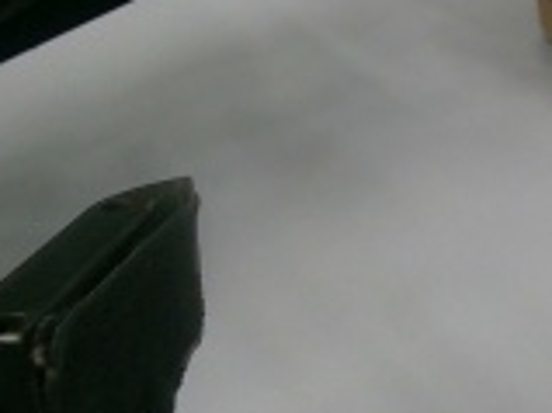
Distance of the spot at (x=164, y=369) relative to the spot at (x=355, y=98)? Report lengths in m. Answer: 0.307
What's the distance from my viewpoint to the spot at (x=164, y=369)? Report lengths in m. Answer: 0.086
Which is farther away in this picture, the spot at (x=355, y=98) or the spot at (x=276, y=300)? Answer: spot at (x=355, y=98)
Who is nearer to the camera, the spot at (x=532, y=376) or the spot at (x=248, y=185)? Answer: spot at (x=532, y=376)
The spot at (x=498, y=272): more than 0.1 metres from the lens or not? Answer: yes
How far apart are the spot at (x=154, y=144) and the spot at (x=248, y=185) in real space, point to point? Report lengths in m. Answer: 0.077
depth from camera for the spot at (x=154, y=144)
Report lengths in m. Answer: 0.412
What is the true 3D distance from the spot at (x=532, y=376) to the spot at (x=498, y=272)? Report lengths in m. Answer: 0.046
